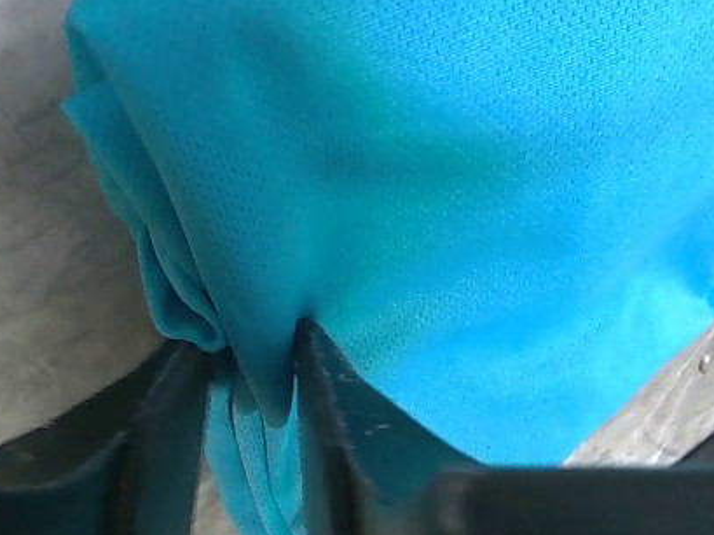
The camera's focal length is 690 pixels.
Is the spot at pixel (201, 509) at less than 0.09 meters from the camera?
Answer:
no
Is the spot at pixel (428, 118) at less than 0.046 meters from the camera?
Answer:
no
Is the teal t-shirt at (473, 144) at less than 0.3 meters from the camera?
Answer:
yes
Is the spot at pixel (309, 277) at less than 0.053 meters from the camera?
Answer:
no
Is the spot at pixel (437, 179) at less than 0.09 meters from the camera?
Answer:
no
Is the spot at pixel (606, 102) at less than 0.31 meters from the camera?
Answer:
yes
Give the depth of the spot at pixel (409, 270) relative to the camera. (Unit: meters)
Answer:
0.139
